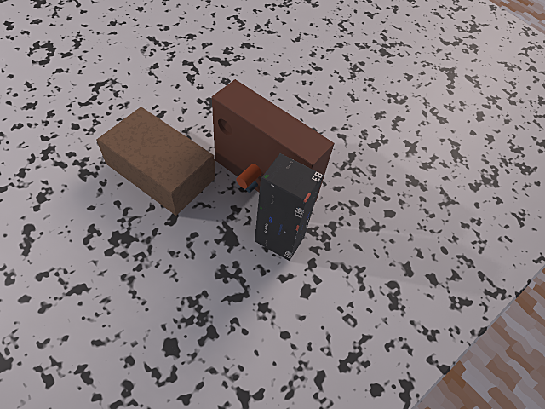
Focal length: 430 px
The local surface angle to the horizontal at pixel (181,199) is 90°.
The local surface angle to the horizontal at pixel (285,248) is 90°.
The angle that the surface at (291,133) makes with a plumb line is 90°.
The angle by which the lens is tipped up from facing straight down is 33°.
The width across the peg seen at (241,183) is 12 mm.
